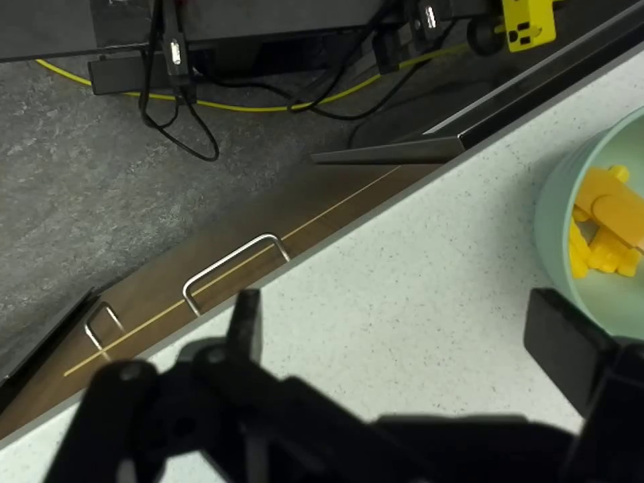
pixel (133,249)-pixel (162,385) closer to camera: pixel (162,385)
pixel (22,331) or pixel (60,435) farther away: pixel (22,331)
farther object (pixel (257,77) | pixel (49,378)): pixel (257,77)
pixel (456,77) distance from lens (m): 1.295
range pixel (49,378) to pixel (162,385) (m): 0.562
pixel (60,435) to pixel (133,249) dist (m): 0.924
